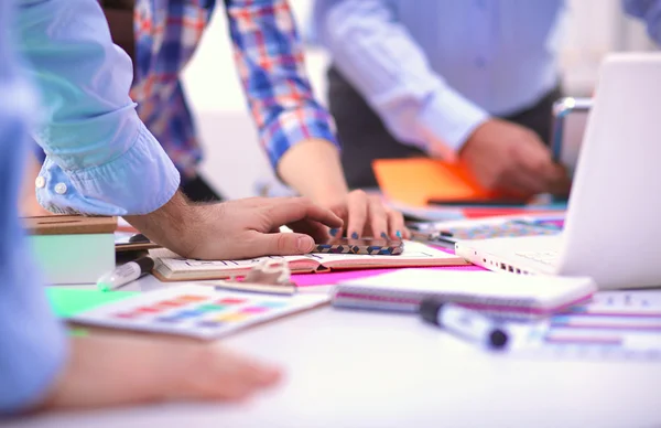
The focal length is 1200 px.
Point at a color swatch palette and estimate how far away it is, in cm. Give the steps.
Location: (195, 311)
Edges: (69, 318), (327, 300)
Size in the image = sqrt((327 - 69)^2 + (318 - 300)^2) = 259 px
Real size: about 18.3 cm
Depth = focal length * real size / size in the image = 1200 * 18.3 / 259 = 84.8 cm
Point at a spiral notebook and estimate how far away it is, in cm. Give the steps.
Location: (465, 291)
Edges: (335, 289), (595, 291)
Size in the image = sqrt((595 - 335)^2 + (291 - 289)^2) = 260 px
Real size: about 19.2 cm
Depth = focal length * real size / size in the image = 1200 * 19.2 / 260 = 88.6 cm
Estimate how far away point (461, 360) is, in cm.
78.3
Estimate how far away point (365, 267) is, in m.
1.042
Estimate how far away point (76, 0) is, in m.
0.978
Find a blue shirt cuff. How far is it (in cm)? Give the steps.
Location: (111, 182)
Edges: (36, 195), (176, 170)
Size in the image = sqrt((176 - 36)^2 + (195 - 170)^2) = 142 px
Real size: about 12.1 cm
Depth = focal length * real size / size in the image = 1200 * 12.1 / 142 = 102.3 cm
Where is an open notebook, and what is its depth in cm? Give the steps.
Location: (295, 263)
Edges: (154, 269), (465, 260)
Size in the image = sqrt((465 - 154)^2 + (269 - 260)^2) = 311 px
Real size: about 26.7 cm
Depth = focal length * real size / size in the image = 1200 * 26.7 / 311 = 103.0 cm
